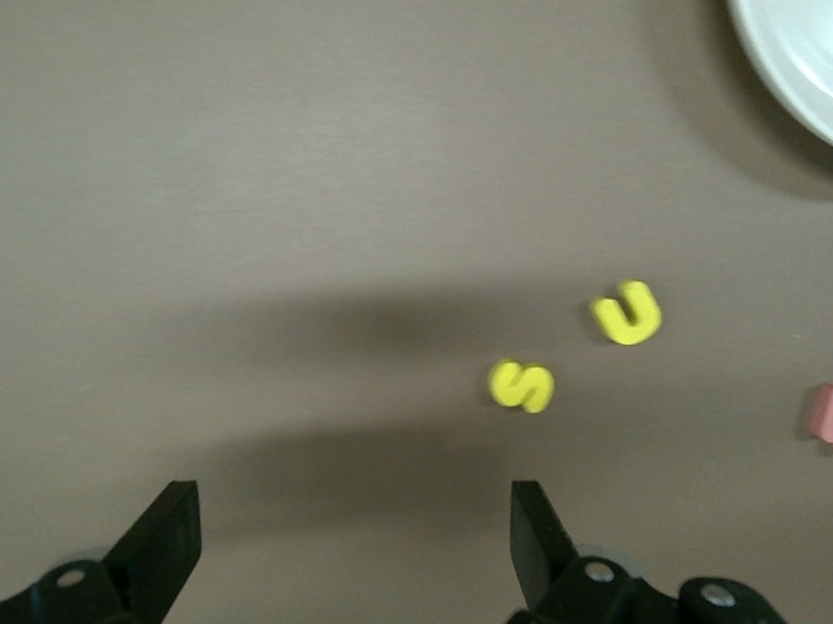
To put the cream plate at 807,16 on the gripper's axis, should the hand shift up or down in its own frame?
up
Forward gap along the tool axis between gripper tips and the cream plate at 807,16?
approximately 0.081 metres
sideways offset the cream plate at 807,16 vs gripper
right 0.182 metres
